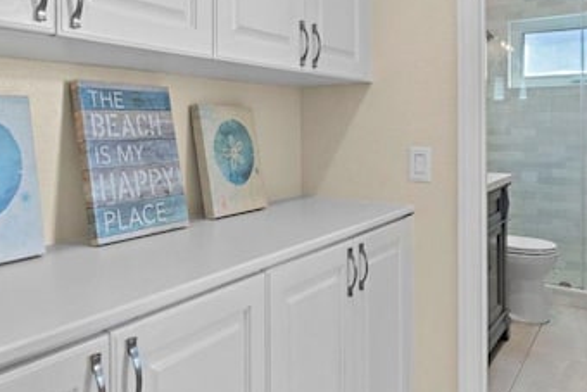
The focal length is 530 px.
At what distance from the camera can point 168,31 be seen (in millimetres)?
1230

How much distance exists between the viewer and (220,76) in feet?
5.91

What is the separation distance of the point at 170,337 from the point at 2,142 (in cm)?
60

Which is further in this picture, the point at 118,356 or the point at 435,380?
the point at 435,380

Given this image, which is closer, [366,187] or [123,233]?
[123,233]

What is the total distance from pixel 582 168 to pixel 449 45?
97.5 inches

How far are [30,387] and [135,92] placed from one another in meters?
0.93

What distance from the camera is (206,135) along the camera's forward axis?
173 centimetres

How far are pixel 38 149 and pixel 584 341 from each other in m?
3.15

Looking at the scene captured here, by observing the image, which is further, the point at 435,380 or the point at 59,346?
the point at 435,380

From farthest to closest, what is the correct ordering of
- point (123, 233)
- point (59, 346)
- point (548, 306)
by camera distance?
point (548, 306)
point (123, 233)
point (59, 346)

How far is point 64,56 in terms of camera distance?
1245 millimetres

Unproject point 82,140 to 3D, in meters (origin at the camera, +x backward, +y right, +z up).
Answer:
(-1.35, -0.55, 0.15)

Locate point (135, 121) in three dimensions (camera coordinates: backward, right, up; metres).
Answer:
(-1.48, -0.45, 0.21)

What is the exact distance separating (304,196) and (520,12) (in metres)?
2.69

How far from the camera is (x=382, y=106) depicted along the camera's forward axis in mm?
2102

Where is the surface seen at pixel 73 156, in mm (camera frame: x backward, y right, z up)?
(-1374, -586, 107)

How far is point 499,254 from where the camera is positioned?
2969mm

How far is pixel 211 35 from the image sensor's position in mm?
1358

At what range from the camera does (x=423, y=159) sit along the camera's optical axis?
203 cm

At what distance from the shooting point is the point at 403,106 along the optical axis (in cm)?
206

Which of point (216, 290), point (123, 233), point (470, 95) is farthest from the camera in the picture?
point (470, 95)

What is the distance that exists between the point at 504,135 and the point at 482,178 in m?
2.45
